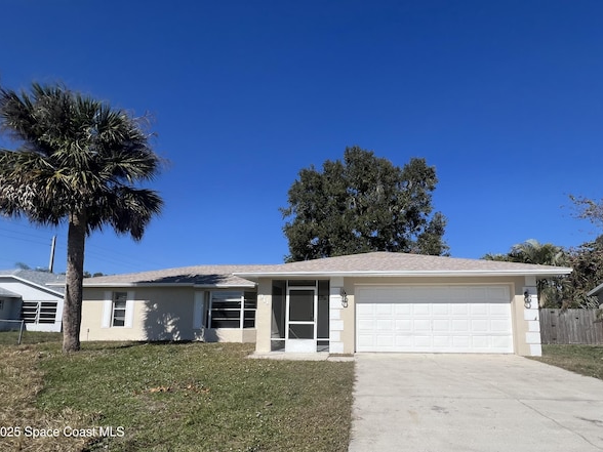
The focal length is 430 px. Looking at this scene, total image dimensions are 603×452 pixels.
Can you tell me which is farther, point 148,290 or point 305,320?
point 148,290

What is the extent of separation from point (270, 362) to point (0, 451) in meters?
7.07

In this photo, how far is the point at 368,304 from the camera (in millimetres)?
13675

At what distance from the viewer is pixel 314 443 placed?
4.95 metres

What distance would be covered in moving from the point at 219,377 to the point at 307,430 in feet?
13.0

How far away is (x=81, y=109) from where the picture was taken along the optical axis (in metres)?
13.6

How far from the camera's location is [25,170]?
41.9ft

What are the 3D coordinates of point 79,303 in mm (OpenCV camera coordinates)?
(-7044, 2477, 13836)

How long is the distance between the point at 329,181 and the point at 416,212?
231 inches

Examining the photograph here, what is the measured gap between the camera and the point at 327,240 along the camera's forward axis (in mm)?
26643

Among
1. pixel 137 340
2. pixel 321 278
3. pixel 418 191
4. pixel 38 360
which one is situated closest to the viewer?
pixel 38 360

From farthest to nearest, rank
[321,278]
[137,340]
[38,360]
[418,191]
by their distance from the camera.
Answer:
[418,191], [137,340], [321,278], [38,360]

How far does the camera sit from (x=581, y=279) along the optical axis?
24.4m

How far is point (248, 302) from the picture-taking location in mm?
18005

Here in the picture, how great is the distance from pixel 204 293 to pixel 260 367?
8595 millimetres

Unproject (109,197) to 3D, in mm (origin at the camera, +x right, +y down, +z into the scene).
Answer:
(-6350, -948, 14384)

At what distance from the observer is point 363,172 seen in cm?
2740

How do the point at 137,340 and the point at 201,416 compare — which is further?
the point at 137,340

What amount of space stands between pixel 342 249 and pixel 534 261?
34.1 feet

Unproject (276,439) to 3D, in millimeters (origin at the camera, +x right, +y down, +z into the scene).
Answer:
(-294, 2515, 5085)

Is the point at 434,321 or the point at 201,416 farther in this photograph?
the point at 434,321

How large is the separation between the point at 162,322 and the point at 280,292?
7.06 m

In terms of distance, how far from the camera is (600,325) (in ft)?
59.0
